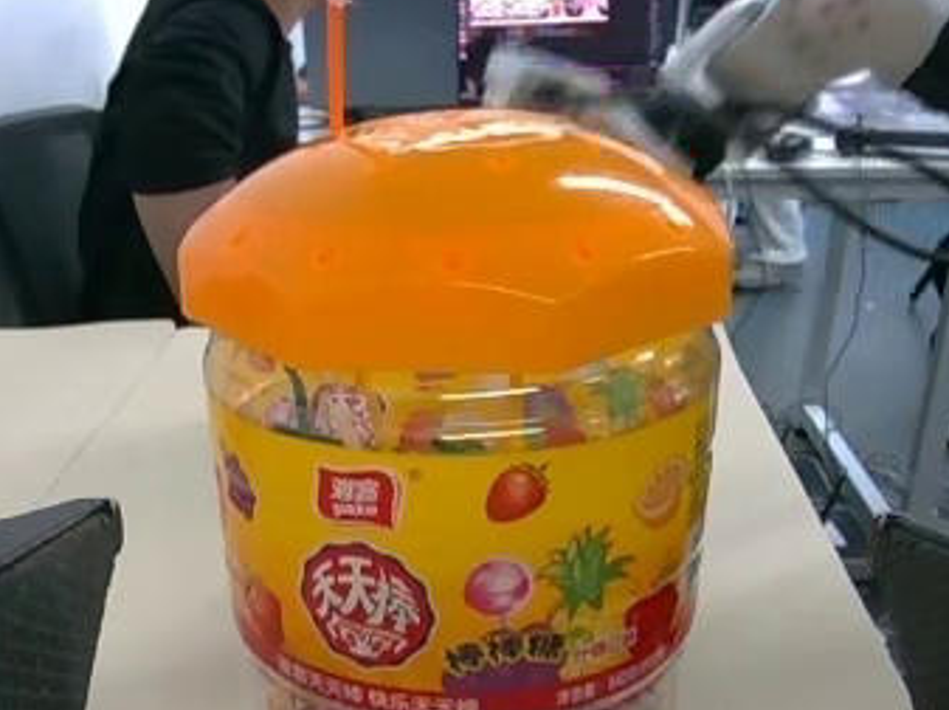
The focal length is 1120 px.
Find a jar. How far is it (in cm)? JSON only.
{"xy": [460, 305], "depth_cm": 20.8}
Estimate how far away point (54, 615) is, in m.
0.08
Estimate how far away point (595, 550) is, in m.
0.24
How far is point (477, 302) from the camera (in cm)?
20.7
